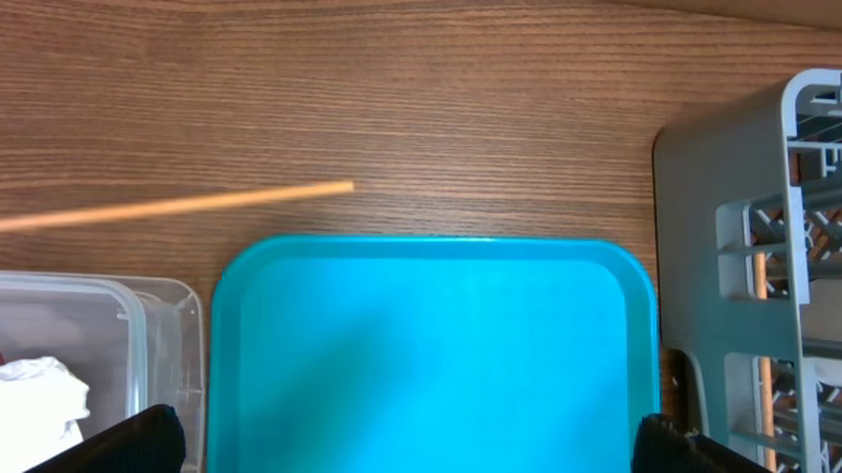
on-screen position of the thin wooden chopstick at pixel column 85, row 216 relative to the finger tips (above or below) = above
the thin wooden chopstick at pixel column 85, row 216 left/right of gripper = left
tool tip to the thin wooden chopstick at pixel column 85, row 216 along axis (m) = 0.209
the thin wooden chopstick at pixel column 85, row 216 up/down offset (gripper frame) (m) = down: 0.032
